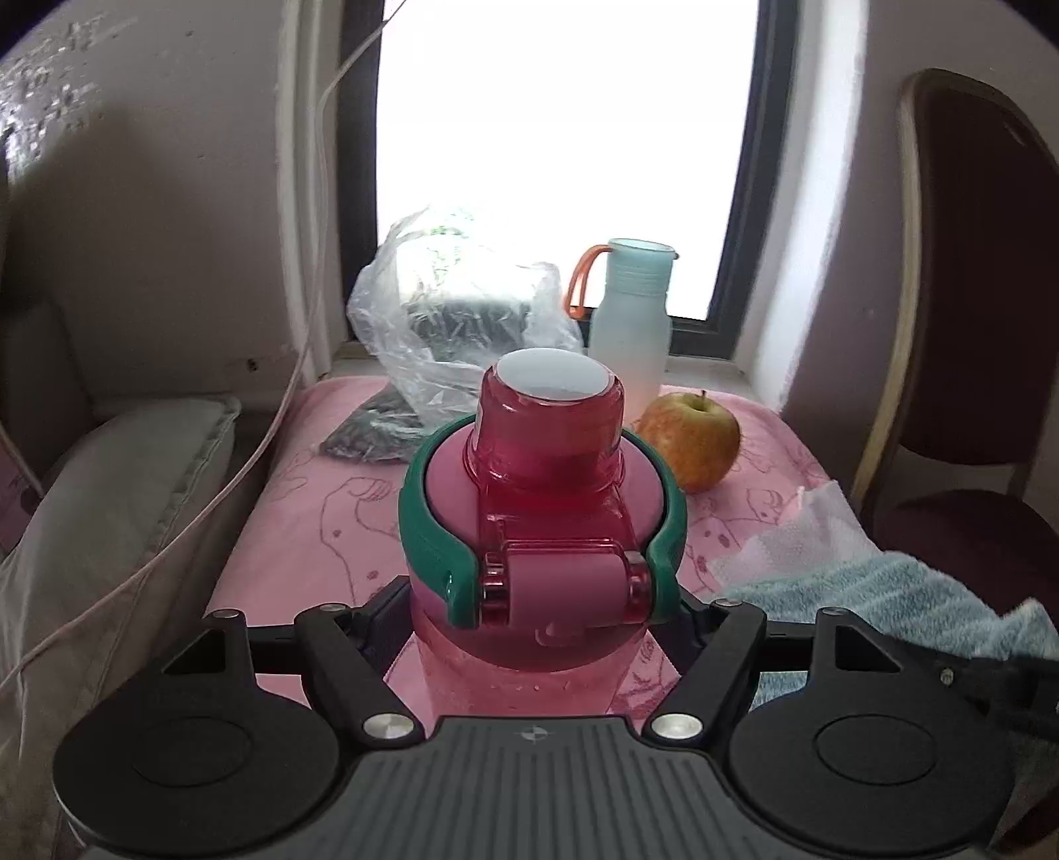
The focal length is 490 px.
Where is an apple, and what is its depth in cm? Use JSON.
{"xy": [691, 439], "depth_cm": 34.0}
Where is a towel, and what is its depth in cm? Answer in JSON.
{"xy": [893, 596], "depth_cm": 14.7}
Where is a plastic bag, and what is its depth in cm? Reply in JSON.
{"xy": [436, 311], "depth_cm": 32.4}
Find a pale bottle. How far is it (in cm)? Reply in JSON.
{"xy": [628, 317], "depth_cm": 35.7}
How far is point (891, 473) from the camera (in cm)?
40.5
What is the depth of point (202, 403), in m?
0.368
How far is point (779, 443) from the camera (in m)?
0.451
